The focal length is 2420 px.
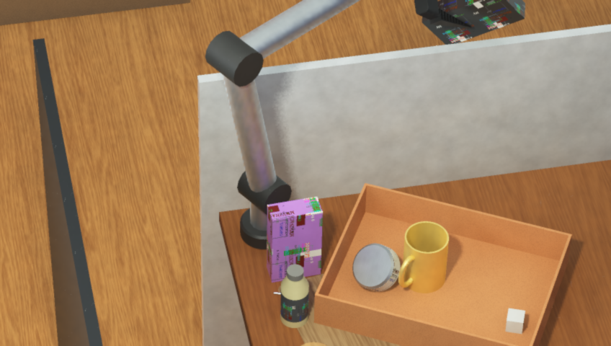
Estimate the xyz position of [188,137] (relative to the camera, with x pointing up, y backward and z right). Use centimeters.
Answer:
(8.6, -582.0, -28.1)

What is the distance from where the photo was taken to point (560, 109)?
4.80 metres

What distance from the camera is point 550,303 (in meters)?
4.40

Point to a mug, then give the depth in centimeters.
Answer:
(424, 257), 438.6 centimeters

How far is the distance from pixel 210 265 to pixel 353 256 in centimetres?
49.2

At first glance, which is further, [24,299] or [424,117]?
[24,299]

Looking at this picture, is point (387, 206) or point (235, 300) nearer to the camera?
point (387, 206)

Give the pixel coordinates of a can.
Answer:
[376, 267]

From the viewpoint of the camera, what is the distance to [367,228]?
4566mm

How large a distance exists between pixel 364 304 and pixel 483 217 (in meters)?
0.28

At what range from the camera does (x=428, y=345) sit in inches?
170.96

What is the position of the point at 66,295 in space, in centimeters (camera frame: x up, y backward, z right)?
(-21.2, -420.8, -41.5)

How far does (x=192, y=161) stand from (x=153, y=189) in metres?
0.13

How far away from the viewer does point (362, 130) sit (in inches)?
186.27

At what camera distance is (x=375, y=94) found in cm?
467.0

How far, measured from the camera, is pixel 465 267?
4500mm

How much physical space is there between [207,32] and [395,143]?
1.41 meters

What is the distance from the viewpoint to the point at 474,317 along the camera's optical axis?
4.41 metres

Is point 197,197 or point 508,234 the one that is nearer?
point 508,234
